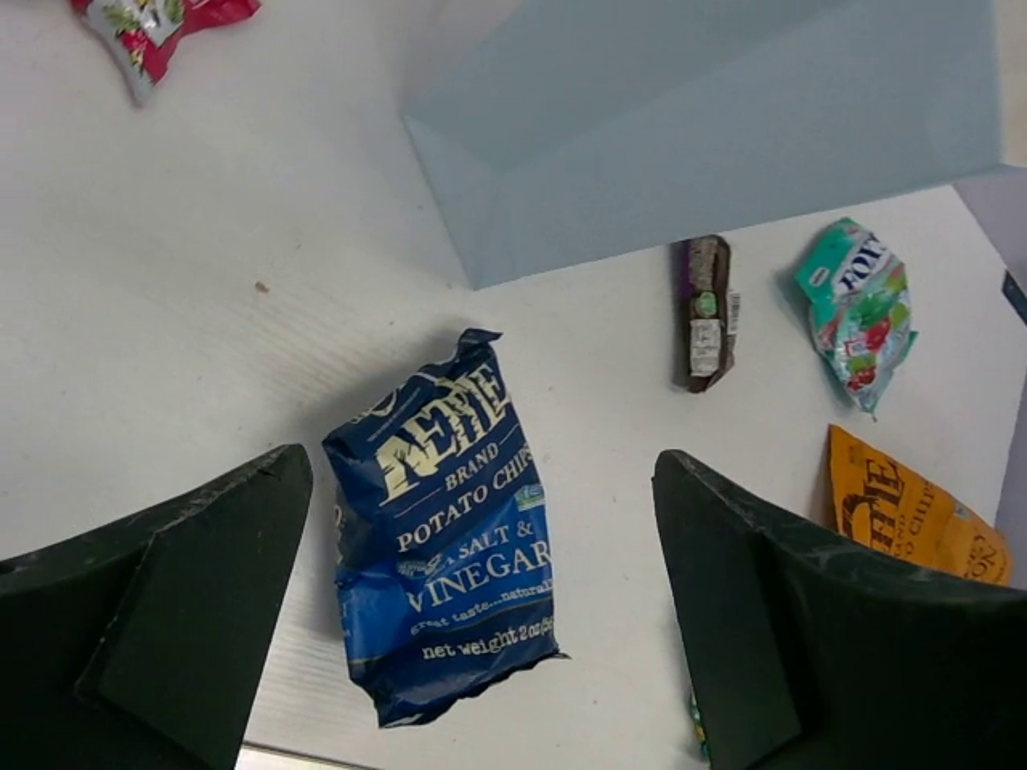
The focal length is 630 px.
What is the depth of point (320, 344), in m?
0.33
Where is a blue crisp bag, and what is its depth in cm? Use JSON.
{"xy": [443, 578], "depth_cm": 34.4}
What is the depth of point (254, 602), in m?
0.12
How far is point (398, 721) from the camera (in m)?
0.29
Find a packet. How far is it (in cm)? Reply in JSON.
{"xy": [854, 281], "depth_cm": 52.5}
